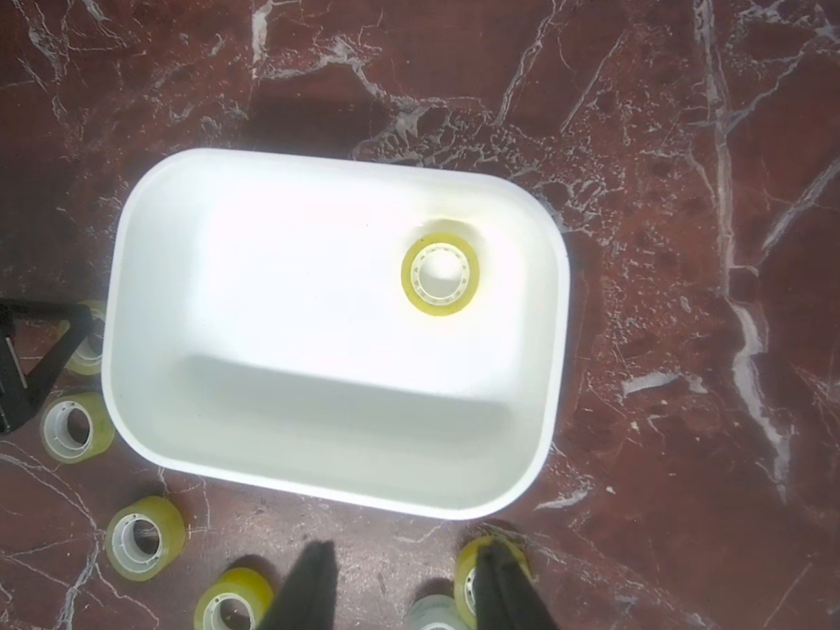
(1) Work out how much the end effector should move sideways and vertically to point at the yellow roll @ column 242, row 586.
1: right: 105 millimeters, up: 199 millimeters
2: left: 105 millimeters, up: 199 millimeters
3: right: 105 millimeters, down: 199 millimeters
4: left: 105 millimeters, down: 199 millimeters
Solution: 4
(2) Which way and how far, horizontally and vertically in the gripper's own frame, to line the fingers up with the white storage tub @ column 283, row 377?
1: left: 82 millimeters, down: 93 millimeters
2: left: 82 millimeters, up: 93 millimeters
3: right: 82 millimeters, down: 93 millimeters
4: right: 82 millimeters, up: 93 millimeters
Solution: 1
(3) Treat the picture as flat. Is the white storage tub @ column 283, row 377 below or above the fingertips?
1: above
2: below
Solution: 1
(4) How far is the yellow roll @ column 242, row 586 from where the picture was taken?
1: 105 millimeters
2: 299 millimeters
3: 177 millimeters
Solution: 2
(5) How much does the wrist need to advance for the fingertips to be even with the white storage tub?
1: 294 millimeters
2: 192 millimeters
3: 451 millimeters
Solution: 2
